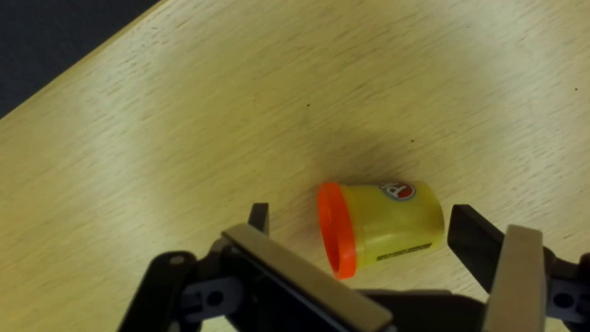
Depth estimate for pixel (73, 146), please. 20.1 centimetres
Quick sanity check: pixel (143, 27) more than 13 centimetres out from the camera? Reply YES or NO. YES
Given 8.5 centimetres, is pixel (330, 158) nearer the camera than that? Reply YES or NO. NO
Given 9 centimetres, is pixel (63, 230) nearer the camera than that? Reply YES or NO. NO
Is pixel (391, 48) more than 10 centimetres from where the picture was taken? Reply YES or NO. YES
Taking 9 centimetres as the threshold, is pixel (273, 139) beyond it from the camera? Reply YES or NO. YES
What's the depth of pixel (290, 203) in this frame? 20.6 centimetres
